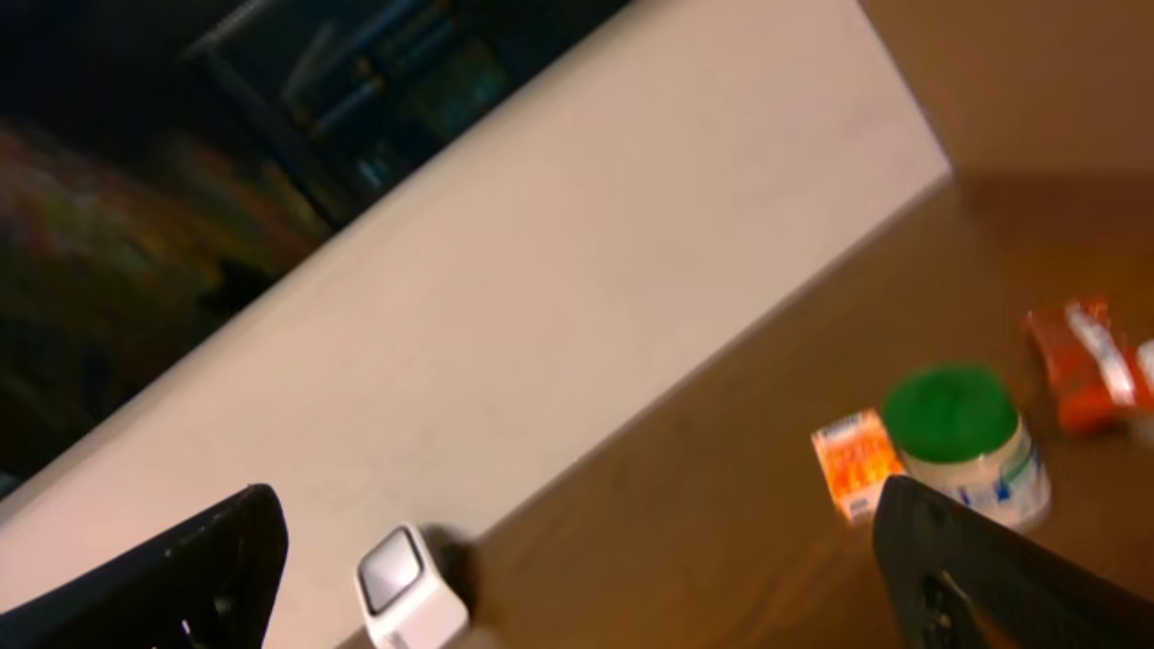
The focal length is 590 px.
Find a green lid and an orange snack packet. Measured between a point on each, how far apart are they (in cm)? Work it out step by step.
Green lid: at (951, 413), depth ≈ 33.2 cm
Orange snack packet: at (859, 460), depth ≈ 41.5 cm
Offset in the image plane ≈ 4.8 cm
Depth offset = 41.5 − 33.2 = 8.3 cm
Total distance = √(offset in the image plane² + depth offset²) = √(4.8² + 8.3²) = 9.6 cm
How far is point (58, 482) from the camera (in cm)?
62.5
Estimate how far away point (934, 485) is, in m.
0.347
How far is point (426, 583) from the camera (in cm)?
57.6
